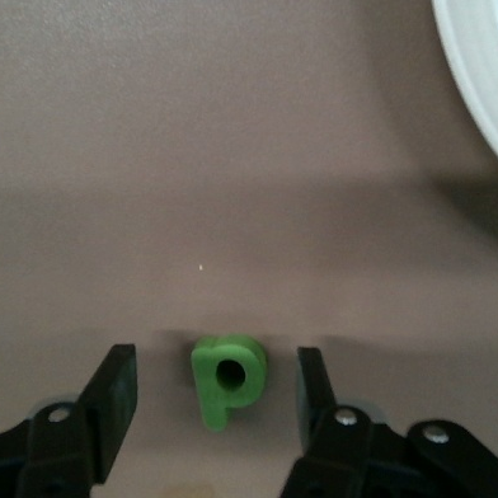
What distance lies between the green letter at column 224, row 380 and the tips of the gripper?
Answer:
0.009 meters
